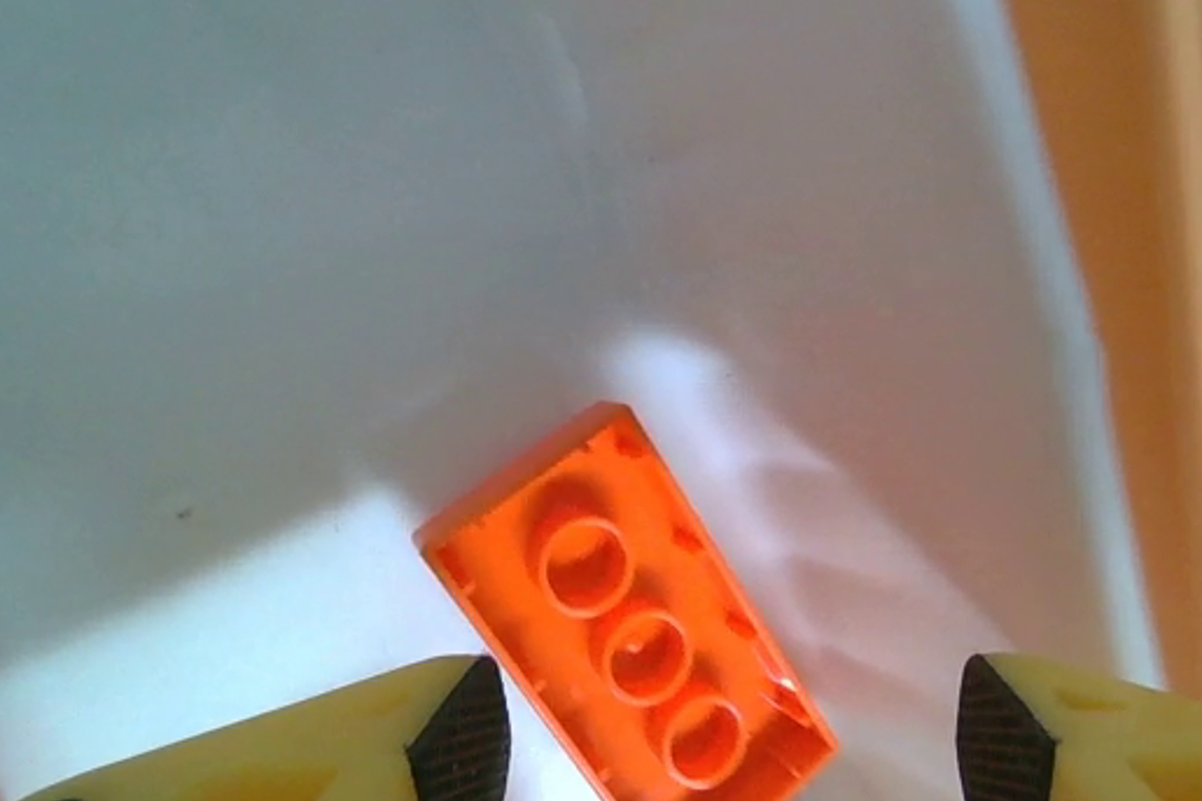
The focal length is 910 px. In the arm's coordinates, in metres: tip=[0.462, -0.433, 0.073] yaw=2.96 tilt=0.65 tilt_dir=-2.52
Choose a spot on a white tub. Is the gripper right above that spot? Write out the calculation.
White tub: at (313, 157)
Spot straight below the gripper: (623, 625)
Offset right in the picture: about -0.037 m
Offset up in the picture: about 0.060 m
Picture right, in the arm's axes = (cos(yaw), sin(yaw)) = (cos(2.96), sin(2.96)) = (-0.984, 0.181)
Picture up, in the arm's axes = (-sin(yaw), cos(yaw)) = (-0.181, -0.984)
Move = offset right * picture right + offset up * picture up = -0.037 * (-0.984, 0.181) + 0.060 * (-0.181, -0.984) = (0.026, -0.066) m
New position = tip + move = (0.462, -0.433) + (0.026, -0.066) = (0.488, -0.499) m
Length of the move = sqrt(0.026^2 + (-0.066)^2) = 0.071 m
Lined up (within 0.02 m)? 0.071 >= 0.02, so no
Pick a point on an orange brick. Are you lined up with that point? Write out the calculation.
Orange brick: at (633, 648)
Spot straight below the gripper: (623, 625)
Offset right in the picture: about 0.003 m
Offset up in the picture: about -0.005 m
Picture right, in the arm's axes = (cos(yaw), sin(yaw)) = (cos(2.96), sin(2.96)) = (-0.984, 0.181)
Picture up, in the arm's axes = (-sin(yaw), cos(yaw)) = (-0.181, -0.984)
Move = offset right * picture right + offset up * picture up = 0.003 * (-0.984, 0.181) + (-0.005) * (-0.181, -0.984) = (-0.002, 0.005) m
New position = tip + move = (0.462, -0.433) + (-0.002, 0.005) = (0.460, -0.428) m
Length of the move = sqrt((-0.002)^2 + 0.005^2) = 0.005 m
Lined up (within 0.02 m)? 0.005 < 0.02, so yes
